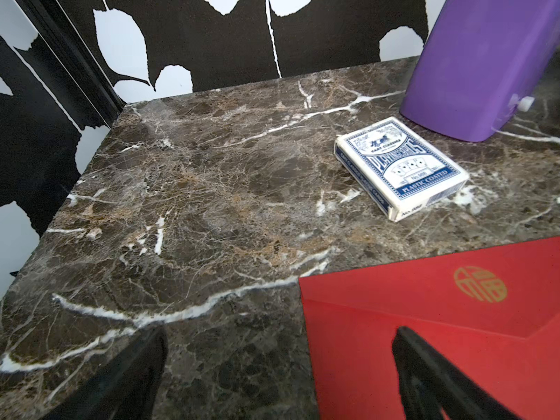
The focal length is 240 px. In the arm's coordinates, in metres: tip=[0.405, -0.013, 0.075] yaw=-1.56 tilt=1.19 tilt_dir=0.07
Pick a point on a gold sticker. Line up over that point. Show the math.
Gold sticker: pixel (476, 280)
Spot straight below the gripper: (287, 365)
Error right in the image ≈ 0.126 m
Error up in the image ≈ 0.041 m
Image right, in the arm's axes = (cos(yaw), sin(yaw)) = (cos(-1.56), sin(-1.56)) = (0.011, -1.000)
Image up, in the arm's axes = (-sin(yaw), cos(yaw)) = (1.000, 0.011)
Move = error right × image right + error up × image up = 0.126 × (0.011, -1.000) + 0.041 × (1.000, 0.011) = (0.042, -0.126) m
Goal = tip + move = (0.405, -0.013) + (0.042, -0.126) = (0.447, -0.139) m
Length of the move = √(0.042² + (-0.126)²) = 0.133 m
Already lined up (within 0.02 m)? 0.133 ≥ 0.02, so no
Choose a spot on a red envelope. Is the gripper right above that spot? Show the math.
Red envelope: pixel (511, 309)
Spot straight below the gripper: (287, 365)
Error right in the image ≈ 0.136 m
Error up in the image ≈ 0.023 m
Image right, in the arm's axes = (cos(yaw), sin(yaw)) = (cos(-1.56), sin(-1.56)) = (0.011, -1.000)
Image up, in the arm's axes = (-sin(yaw), cos(yaw)) = (1.000, 0.011)
Move = error right × image right + error up × image up = 0.136 × (0.011, -1.000) + 0.023 × (1.000, 0.011) = (0.024, -0.136) m
Goal = tip + move = (0.405, -0.013) + (0.024, -0.136) = (0.429, -0.149) m
Length of the move = √(0.024² + (-0.136)²) = 0.138 m
Lined up (within 0.02 m)? 0.138 ≥ 0.02, so no
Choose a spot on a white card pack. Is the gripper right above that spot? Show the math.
White card pack: pixel (406, 174)
Spot straight below the gripper: (287, 365)
Error right in the image ≈ 0.103 m
Error up in the image ≈ 0.118 m
Image right, in the arm's axes = (cos(yaw), sin(yaw)) = (cos(-1.56), sin(-1.56)) = (0.011, -1.000)
Image up, in the arm's axes = (-sin(yaw), cos(yaw)) = (1.000, 0.011)
Move = error right × image right + error up × image up = 0.103 × (0.011, -1.000) + 0.118 × (1.000, 0.011) = (0.119, -0.102) m
Goal = tip + move = (0.405, -0.013) + (0.119, -0.102) = (0.524, -0.115) m
Length of the move = √(0.119² + (-0.102)²) = 0.157 m
Lined up (within 0.02 m)? 0.157 ≥ 0.02, so no
